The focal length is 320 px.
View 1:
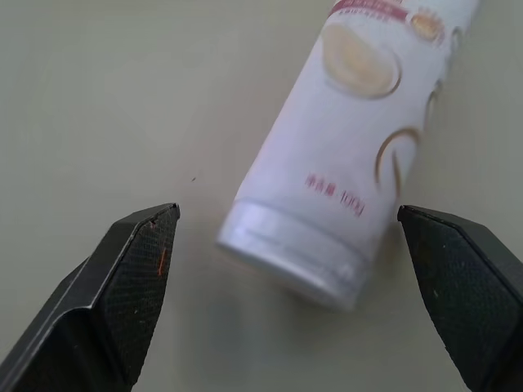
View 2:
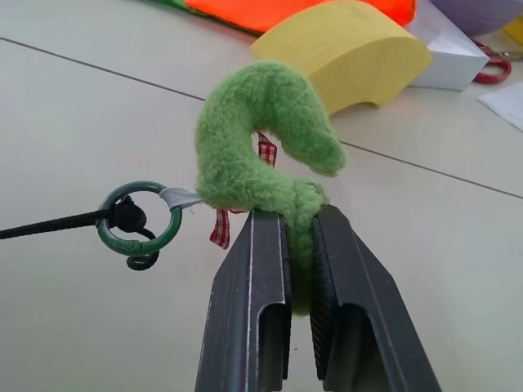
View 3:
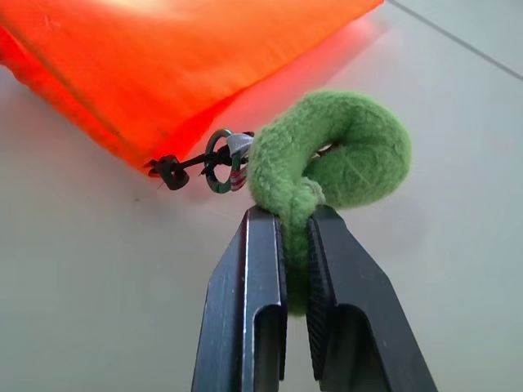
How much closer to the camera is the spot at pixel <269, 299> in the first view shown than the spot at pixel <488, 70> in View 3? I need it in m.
0.119
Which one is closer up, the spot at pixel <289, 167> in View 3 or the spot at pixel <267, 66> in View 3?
spot at pixel <289, 167> in View 3
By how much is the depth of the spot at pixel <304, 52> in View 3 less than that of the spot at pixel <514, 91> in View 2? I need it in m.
0.159
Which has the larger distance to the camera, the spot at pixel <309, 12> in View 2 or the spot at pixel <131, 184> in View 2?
spot at pixel <309, 12> in View 2
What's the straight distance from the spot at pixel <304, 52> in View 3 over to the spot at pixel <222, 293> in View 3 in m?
0.169
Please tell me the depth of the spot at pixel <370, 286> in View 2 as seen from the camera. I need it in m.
0.064
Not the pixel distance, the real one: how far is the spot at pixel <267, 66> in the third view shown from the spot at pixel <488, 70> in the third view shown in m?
0.162
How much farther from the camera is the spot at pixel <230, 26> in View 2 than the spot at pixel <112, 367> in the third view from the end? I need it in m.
0.248
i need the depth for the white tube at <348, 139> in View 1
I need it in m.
0.091
